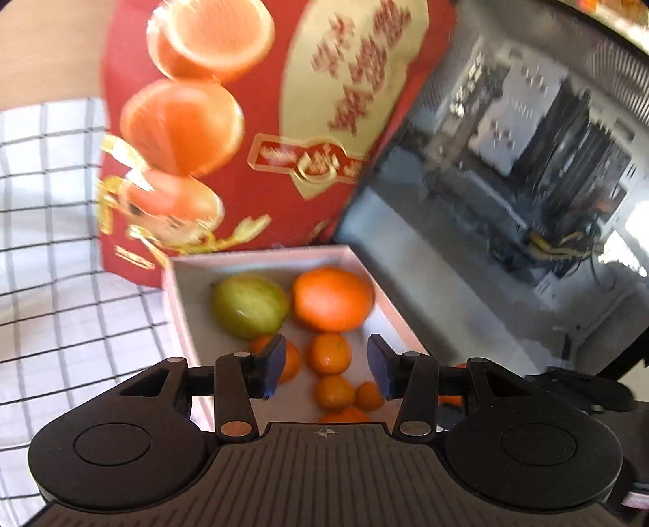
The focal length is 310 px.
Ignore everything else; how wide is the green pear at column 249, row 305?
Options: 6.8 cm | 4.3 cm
6.8 cm
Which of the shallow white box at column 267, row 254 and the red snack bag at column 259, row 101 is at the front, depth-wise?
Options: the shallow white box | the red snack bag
the red snack bag
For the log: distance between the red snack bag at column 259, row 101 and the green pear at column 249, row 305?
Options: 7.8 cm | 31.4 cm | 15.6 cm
15.6 cm
